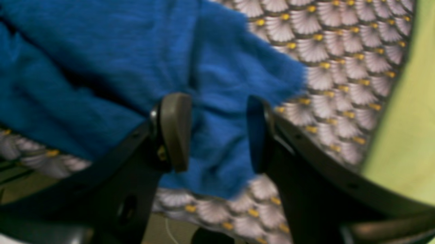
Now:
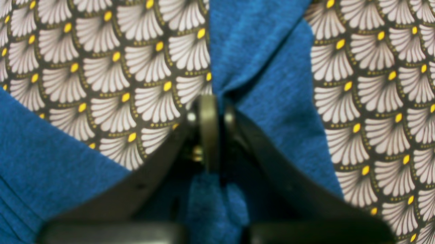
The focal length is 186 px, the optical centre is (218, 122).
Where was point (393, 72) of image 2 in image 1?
out of view
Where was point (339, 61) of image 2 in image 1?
out of view
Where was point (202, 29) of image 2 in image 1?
out of view
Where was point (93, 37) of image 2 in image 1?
out of view
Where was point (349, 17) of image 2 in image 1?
out of view
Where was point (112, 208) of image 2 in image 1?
on the gripper
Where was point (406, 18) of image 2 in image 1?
out of view
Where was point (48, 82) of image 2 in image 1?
out of view
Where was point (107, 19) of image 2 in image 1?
out of view
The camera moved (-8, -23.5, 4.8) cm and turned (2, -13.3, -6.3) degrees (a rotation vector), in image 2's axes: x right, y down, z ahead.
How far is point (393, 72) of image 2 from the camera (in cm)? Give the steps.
Same point in image 1: out of view, so can't triangulate
Depth ≈ 11.3 cm
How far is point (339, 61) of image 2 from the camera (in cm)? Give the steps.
Same point in image 1: out of view, so can't triangulate
Depth ≈ 11.4 cm
